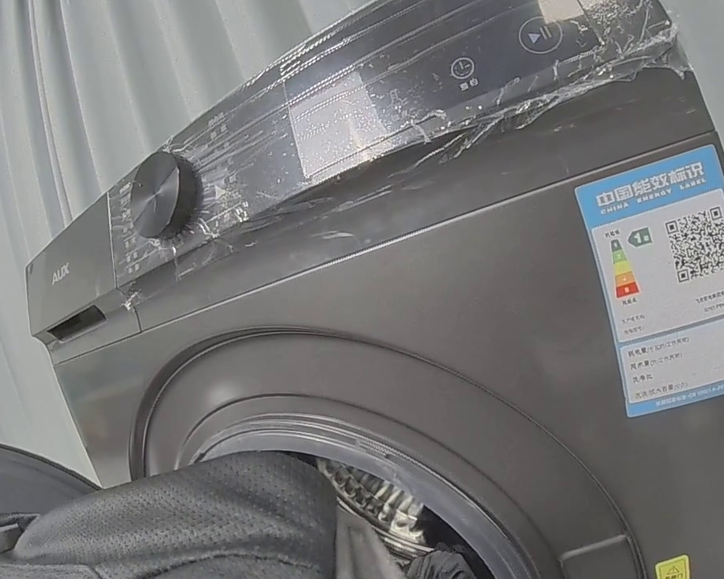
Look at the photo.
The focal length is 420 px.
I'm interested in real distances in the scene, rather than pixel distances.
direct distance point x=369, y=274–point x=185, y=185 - 13.0 centimeters
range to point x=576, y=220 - 17.5 centimeters
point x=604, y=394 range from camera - 18.4 centimeters
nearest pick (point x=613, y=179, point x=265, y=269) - Point x=613, y=179
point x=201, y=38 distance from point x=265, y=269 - 90.9 centimeters
